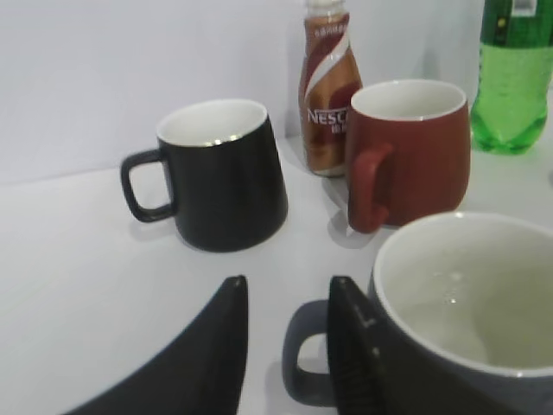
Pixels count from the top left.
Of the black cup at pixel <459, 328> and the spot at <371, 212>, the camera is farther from the spot at <371, 212>.
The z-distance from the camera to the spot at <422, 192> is 286 millimetres.
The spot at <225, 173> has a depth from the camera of 278 millimetres.
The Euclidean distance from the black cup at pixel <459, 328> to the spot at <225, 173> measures 162 millimetres.
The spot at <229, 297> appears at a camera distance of 101 millimetres.
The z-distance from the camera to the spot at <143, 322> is 259 millimetres.
